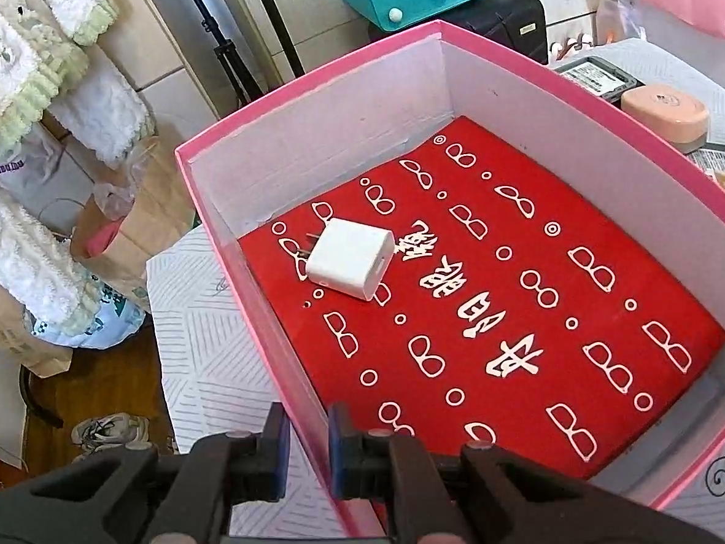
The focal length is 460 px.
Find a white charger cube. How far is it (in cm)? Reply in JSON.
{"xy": [348, 259], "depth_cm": 27.1}
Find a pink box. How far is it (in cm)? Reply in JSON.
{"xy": [496, 59], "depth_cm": 23.7}
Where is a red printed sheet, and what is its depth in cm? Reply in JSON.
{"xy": [514, 320], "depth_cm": 22.6}
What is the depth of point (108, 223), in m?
0.895
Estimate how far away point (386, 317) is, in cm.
26.0
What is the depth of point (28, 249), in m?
0.589
